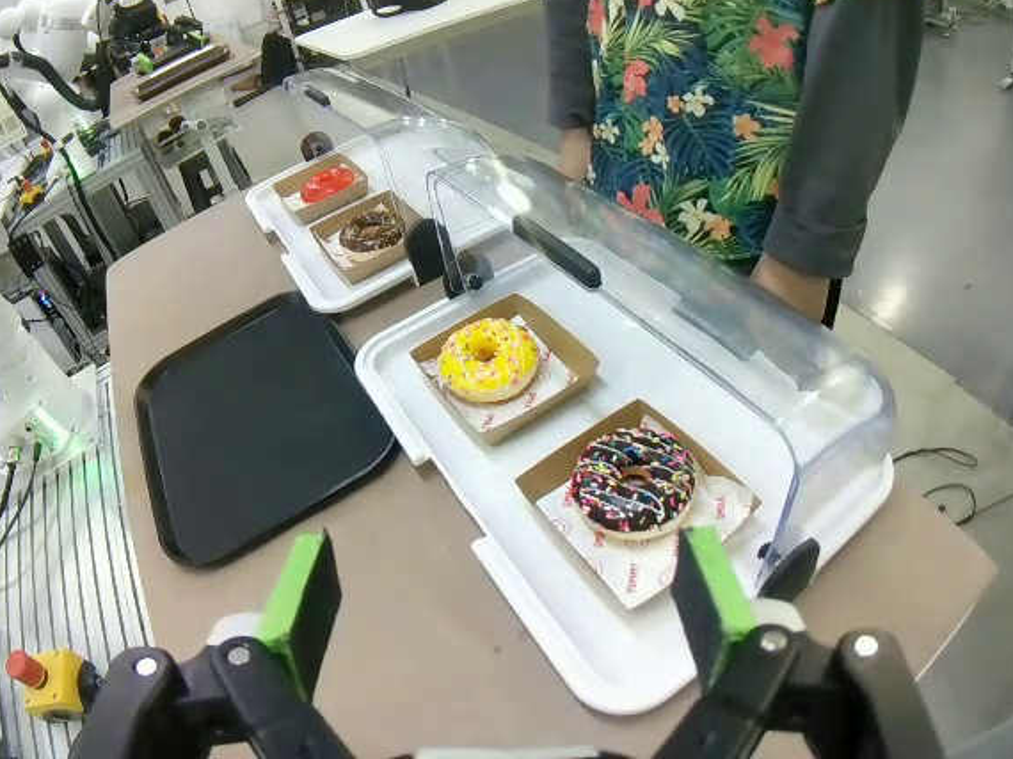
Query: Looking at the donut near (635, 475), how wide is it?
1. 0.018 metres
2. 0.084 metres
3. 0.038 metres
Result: 2. 0.084 metres
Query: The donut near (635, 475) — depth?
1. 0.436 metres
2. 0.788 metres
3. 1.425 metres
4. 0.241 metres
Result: 1. 0.436 metres
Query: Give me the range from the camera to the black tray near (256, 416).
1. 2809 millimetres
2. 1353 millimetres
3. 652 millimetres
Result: 3. 652 millimetres
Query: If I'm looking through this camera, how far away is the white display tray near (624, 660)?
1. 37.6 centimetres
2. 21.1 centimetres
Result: 1. 37.6 centimetres
